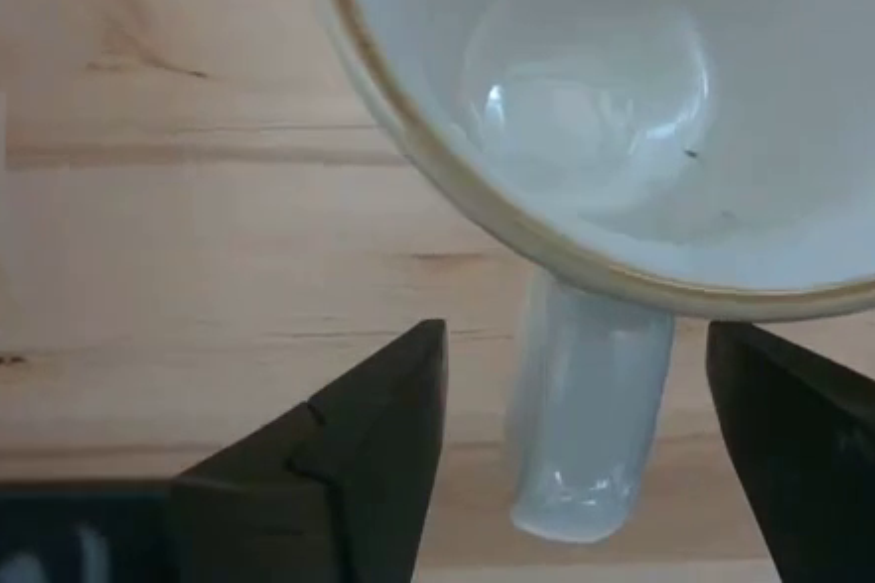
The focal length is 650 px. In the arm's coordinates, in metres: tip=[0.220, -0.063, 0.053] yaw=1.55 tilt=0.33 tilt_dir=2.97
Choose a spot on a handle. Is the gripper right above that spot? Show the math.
Handle: at (596, 338)
Where the gripper would land: (578, 339)
Offset right in the image ≈ -0.002 m
Offset up in the image ≈ 0.006 m
Image right, in the arm's axes = (cos(yaw), sin(yaw)) = (cos(1.55), sin(1.55)) = (0.021, 1.000)
Image up, in the arm's axes = (-sin(yaw), cos(yaw)) = (-1.000, 0.021)
Move = offset right × image right + offset up × image up = -0.002 × (0.021, 1.000) + 0.006 × (-1.000, 0.021) = (-0.006, -0.002) m
New position = tip + move = (0.220, -0.063) + (-0.006, -0.002) = (0.214, -0.065) m
Length of the move = √((-0.006)² + (-0.002)²) = 0.006 m
Lined up (within 0.02 m)? 0.006 < 0.02, so yes
